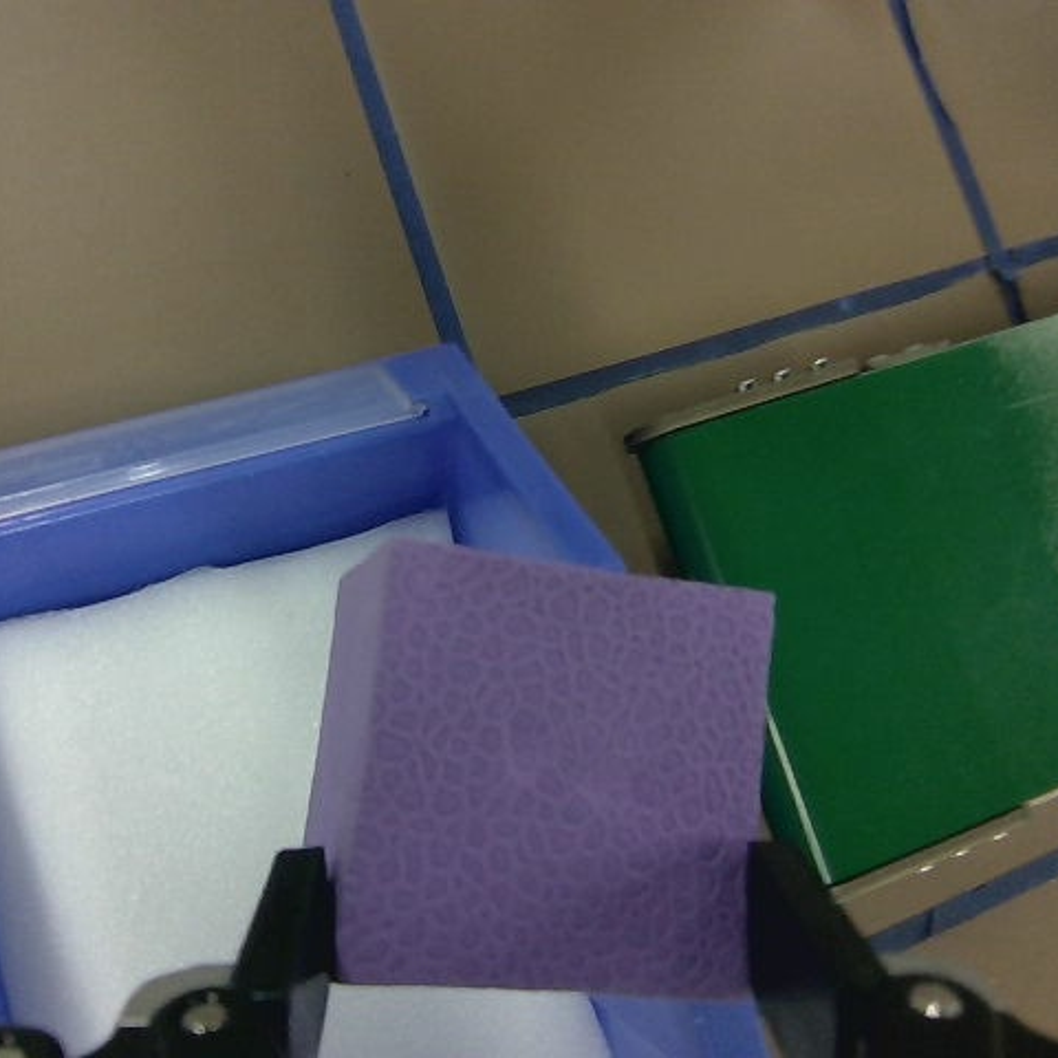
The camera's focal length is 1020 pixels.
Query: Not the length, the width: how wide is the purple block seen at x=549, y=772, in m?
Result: ~0.066 metres
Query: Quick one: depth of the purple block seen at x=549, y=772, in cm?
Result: ~14.2 centimetres
